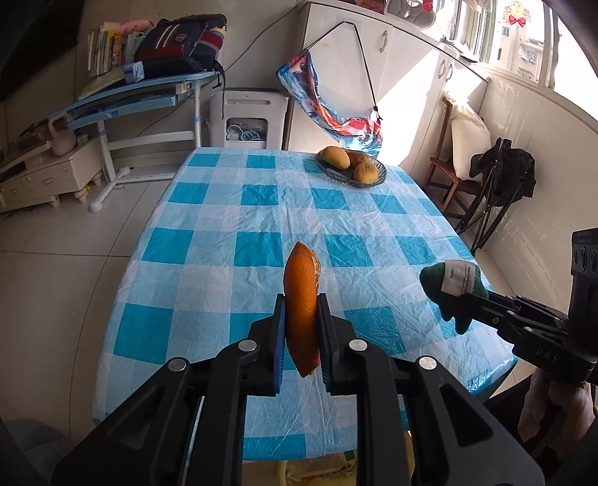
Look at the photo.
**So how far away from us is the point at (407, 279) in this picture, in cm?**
25.7 centimetres

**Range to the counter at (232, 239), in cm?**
26.6 centimetres

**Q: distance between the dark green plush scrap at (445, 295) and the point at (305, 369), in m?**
0.128 metres

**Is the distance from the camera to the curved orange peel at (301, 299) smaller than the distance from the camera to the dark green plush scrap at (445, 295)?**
yes

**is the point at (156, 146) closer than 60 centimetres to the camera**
no

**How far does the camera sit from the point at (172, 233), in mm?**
256 millimetres

